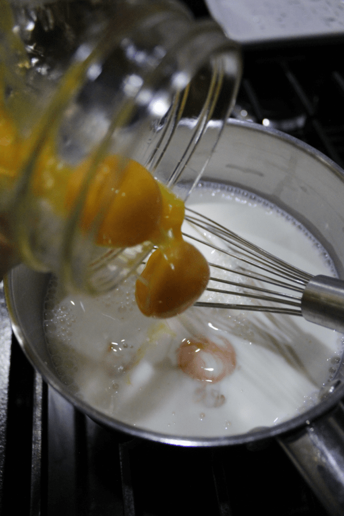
Quick sanity check: the raw egg at pixel x=171, y=280 more than 80 cm out from the camera?
[A] No [B] Yes
A
Find the distance between the point at x=280, y=234 and the raw egg at pixel x=171, y=280.
[A] 24.5 cm [B] 83.8 cm [C] 45.3 cm [D] 13.3 cm
D
Can you tell me whether the point at x=131, y=383 or the point at x=280, y=234 is closer to the camera?
[A] the point at x=280, y=234 [B] the point at x=131, y=383
B
Estimate depth: the point at x=302, y=261.
[A] 41.2 cm [B] 25.0 cm [C] 67.9 cm [D] 15.2 cm
A
If you stretched a string from the point at x=302, y=261 straight to the point at x=163, y=27, how long would it be?
[A] 19.3 cm [B] 40.6 cm
A
What's the depth of the point at x=163, y=27 in this frame?
[A] 13.8 cm [B] 52.1 cm [C] 26.8 cm
C
